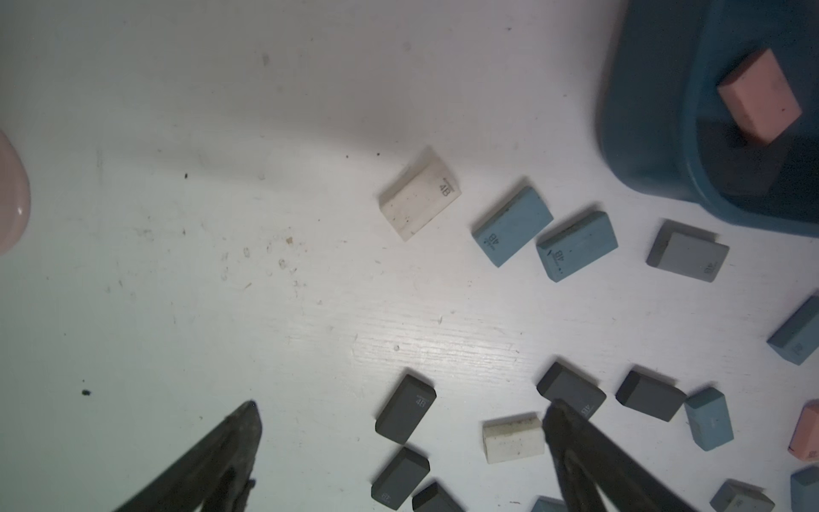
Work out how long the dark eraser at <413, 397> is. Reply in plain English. At full length, the dark eraser at <413, 397> measures close to 48 mm.
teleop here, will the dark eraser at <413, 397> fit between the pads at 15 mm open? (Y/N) N
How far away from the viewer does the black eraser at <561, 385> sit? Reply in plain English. The depth of the black eraser at <561, 385> is 205 mm.
